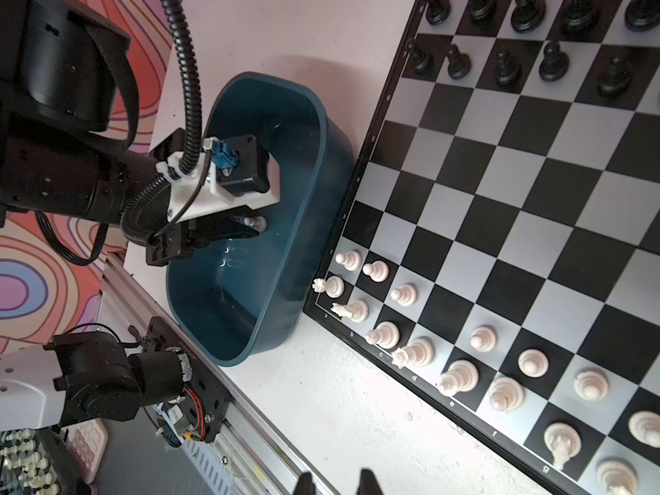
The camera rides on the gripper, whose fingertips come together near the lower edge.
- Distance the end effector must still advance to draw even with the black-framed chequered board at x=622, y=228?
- 0.125 m
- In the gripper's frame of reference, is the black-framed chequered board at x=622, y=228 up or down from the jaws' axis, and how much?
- up 0.031 m
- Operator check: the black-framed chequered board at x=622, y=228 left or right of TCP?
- right
